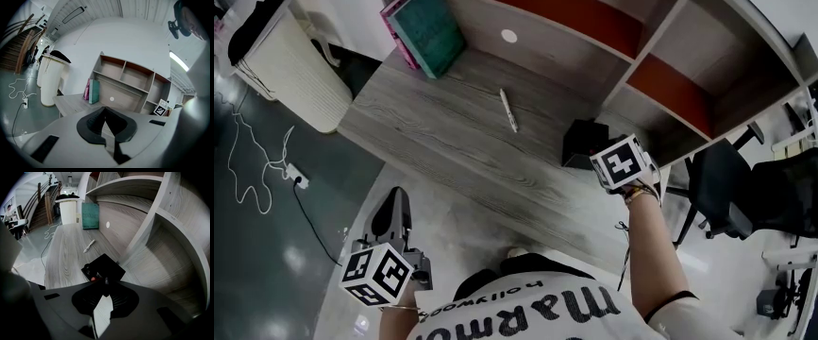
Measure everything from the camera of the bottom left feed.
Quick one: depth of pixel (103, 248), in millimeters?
Estimated at 352 mm.
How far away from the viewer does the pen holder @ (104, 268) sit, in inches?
5.3 in or so.
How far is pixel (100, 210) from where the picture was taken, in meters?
That's 0.383 m.
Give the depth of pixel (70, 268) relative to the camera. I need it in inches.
Roughly 8.7 in.
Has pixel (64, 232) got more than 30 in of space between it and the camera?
No
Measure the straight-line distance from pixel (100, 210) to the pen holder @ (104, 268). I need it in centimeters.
The distance is about 52.3 cm.
